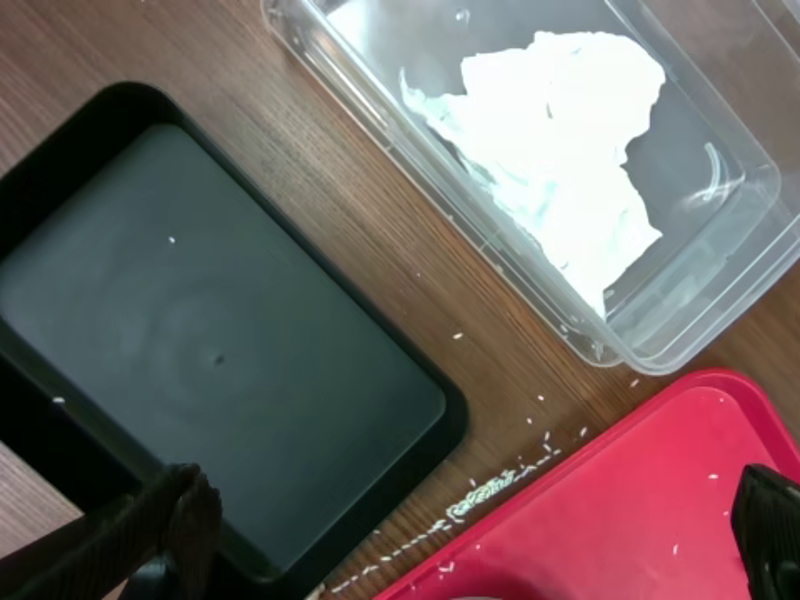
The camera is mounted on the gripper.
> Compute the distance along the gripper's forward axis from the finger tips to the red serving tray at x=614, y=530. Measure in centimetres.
18.7 centimetres
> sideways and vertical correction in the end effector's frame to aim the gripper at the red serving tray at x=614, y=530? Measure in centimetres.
9.3 centimetres right / 22.6 centimetres down
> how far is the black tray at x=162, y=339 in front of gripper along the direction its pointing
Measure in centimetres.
20.6 centimetres
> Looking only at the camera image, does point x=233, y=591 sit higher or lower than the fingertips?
lower
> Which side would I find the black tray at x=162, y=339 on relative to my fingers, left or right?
left
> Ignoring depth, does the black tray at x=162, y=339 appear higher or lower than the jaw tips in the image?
higher
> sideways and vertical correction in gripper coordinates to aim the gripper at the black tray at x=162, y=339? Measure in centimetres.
18.6 centimetres left / 8.9 centimetres down
